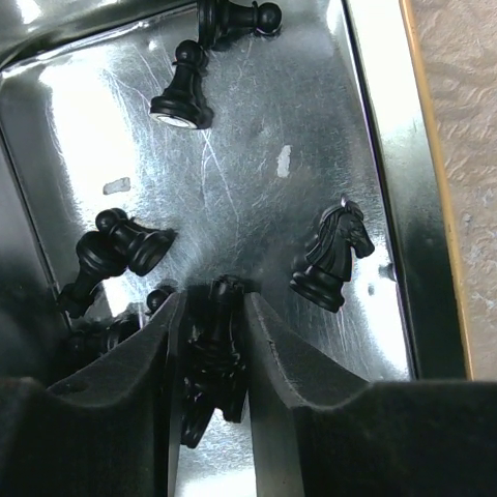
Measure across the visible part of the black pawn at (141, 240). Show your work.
Actual size ≈ 2.3 cm
Endpoints: (110, 209), (160, 259)
Size in the image = √((160 - 110)² + (259 - 209)²) = 71 px
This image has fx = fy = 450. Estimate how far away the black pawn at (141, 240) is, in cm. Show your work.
Distance from the camera = focal length · actual size / size in the image = 450 · 2.3 / 71 = 14.6 cm
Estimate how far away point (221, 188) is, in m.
0.144
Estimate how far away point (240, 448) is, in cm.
16.5
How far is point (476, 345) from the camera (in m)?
0.151
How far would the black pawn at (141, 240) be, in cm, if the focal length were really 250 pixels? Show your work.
Distance from the camera = focal length · actual size / size in the image = 250 · 2.3 / 71 = 8.1 cm
